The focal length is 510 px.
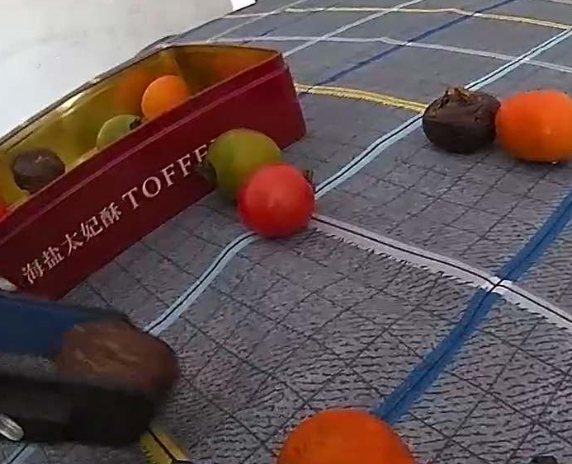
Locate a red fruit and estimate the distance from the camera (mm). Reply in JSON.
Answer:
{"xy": [276, 199], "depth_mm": 202}

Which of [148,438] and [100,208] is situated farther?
[100,208]

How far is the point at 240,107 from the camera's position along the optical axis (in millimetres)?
262

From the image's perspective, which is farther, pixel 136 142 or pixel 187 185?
pixel 187 185

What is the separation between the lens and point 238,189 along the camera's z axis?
0.231 meters

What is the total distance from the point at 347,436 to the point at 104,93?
14.24 inches

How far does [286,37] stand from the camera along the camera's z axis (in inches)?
20.09

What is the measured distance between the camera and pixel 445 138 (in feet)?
0.763

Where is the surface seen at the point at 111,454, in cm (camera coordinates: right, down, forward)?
(-6.0, 7.0, 14.9)

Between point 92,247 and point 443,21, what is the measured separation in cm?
37.0

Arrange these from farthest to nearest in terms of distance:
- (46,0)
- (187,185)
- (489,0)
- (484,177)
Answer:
1. (46,0)
2. (489,0)
3. (187,185)
4. (484,177)

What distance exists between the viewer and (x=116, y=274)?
23.4cm

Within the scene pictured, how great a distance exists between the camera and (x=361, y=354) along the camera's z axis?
0.501ft

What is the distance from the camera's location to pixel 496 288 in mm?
158

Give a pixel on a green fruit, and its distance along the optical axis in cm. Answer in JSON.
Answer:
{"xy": [242, 155], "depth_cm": 23.1}

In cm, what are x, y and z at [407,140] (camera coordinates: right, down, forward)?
(6.1, -4.9, 25.6)

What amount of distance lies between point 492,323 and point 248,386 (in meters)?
0.080

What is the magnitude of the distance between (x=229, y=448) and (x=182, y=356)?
4.6 centimetres

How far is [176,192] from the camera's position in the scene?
257mm
